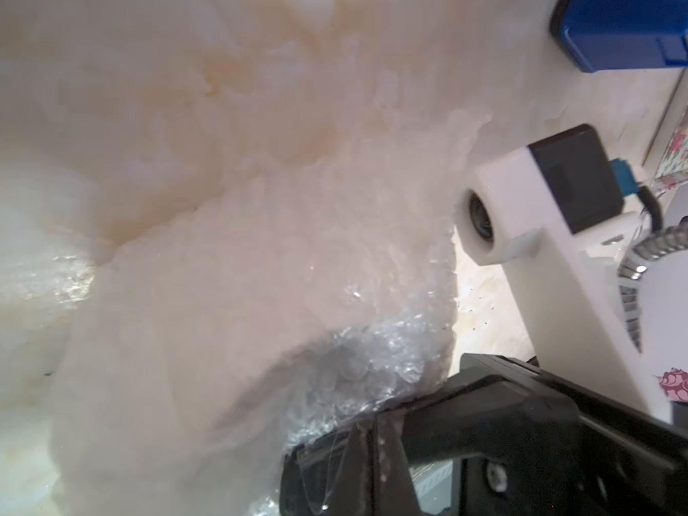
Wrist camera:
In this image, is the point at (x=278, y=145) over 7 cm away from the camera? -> yes
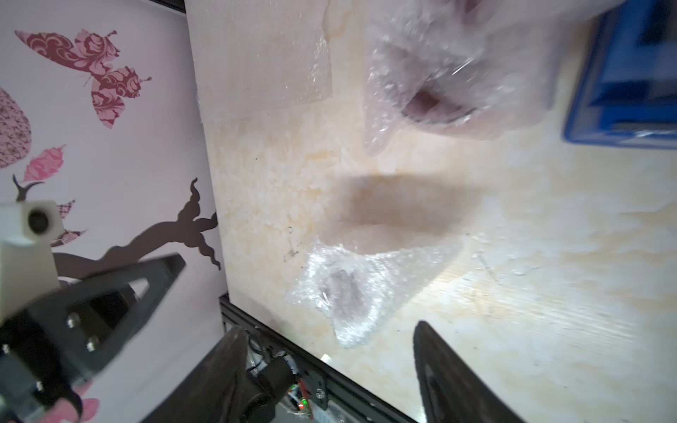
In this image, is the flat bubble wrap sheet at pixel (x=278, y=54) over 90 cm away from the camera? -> no
